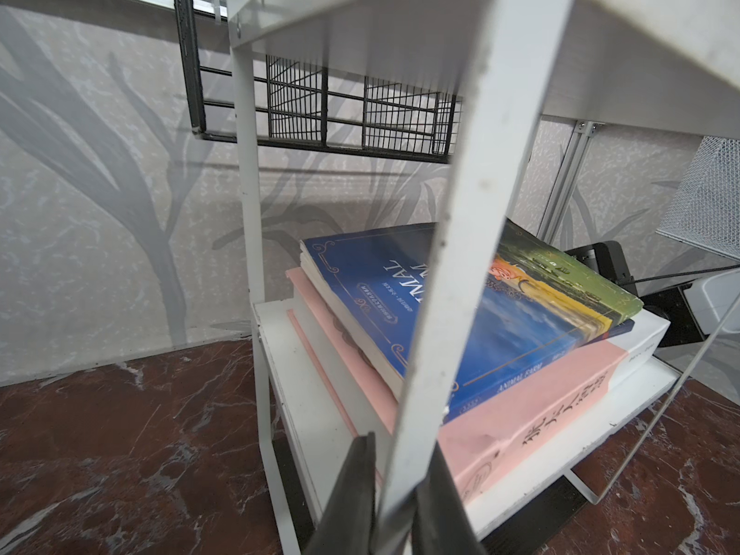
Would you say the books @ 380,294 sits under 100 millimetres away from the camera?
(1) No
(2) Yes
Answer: 1
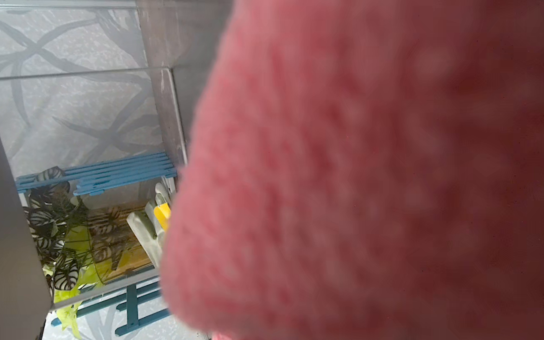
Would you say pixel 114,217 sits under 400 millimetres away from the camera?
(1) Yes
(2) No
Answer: 2
